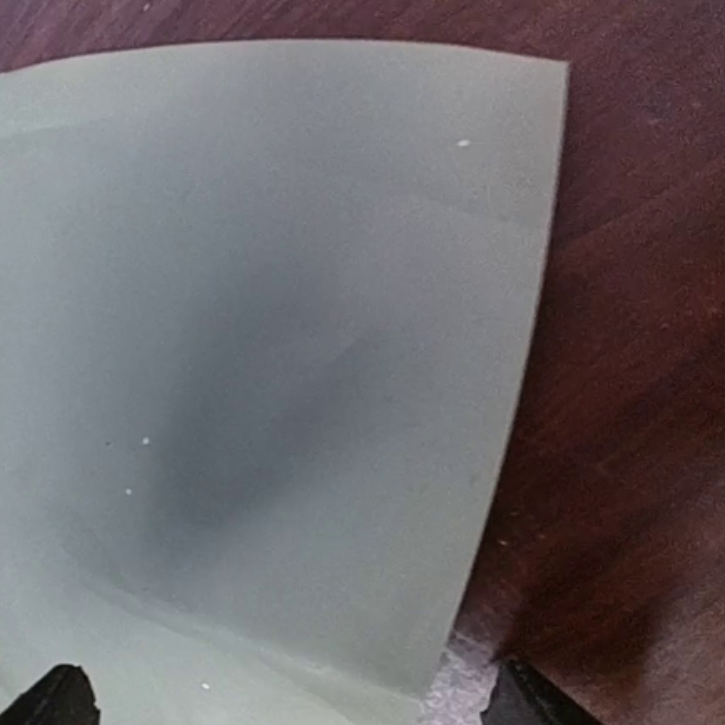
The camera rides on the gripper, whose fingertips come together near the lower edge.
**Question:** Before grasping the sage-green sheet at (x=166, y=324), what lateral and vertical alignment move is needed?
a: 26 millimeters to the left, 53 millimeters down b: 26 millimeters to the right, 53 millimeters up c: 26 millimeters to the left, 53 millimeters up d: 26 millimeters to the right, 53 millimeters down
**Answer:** c: 26 millimeters to the left, 53 millimeters up

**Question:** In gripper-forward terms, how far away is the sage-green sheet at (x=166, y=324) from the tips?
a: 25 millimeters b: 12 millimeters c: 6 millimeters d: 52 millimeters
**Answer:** d: 52 millimeters

